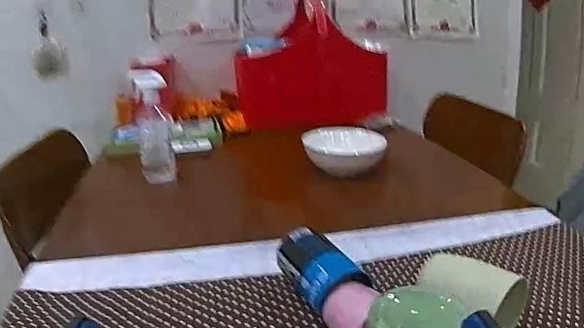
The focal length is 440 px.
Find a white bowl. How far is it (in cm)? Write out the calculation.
Location: (339, 157)
Edge pixels: (306, 151), (385, 151)
Size in pixels = 385 - 306 = 79 px
Actual size ~ 14.9 cm
Distance from the camera = focal length * actual size / size in pixels = 440 * 14.9 / 79 = 83.0 cm
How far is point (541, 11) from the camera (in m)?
1.950
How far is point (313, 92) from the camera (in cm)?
113.7
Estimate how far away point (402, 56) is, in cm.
135.8
